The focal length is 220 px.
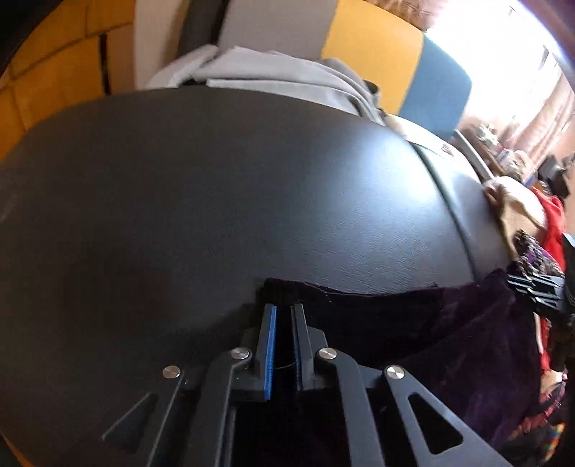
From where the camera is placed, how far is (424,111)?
69.0 centimetres

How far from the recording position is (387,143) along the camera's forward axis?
0.989 ft

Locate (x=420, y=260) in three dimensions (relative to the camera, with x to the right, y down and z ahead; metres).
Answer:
(0.134, 0.011, 0.188)

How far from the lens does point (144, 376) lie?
0.317 feet

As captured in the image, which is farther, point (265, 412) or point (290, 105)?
point (290, 105)

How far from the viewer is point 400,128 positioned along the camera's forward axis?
62.3 centimetres

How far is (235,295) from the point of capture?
0.137m

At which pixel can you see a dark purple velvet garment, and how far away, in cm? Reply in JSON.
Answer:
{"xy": [449, 341], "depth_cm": 14.1}

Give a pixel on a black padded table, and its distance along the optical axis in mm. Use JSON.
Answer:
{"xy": [234, 187], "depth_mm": 180}

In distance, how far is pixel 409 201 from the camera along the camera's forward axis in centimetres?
23.2

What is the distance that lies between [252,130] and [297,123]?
6.9 centimetres

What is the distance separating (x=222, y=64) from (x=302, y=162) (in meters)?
0.518

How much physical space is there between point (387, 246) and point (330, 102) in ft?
1.617

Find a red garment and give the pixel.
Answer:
[553,230]

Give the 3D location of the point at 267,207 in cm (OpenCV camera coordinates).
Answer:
(-1.4, -3.3, 17.7)

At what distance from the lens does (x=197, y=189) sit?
0.171 m

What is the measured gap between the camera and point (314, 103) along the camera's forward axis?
316mm

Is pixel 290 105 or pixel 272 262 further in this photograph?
pixel 290 105

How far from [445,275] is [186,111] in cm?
37.1

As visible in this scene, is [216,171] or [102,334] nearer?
[102,334]
